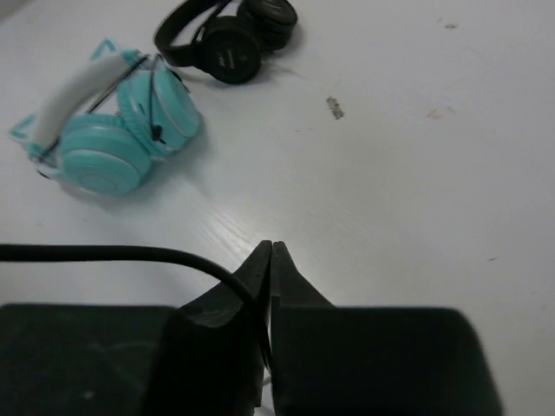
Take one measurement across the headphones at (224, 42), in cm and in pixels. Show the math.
Real span ≈ 16.2 cm
Endpoints: (154, 42), (287, 42)
Span in pixels = 287 − 154 = 133 px
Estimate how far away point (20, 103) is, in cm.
44.9
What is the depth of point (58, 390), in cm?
2.9
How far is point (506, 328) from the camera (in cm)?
24.9
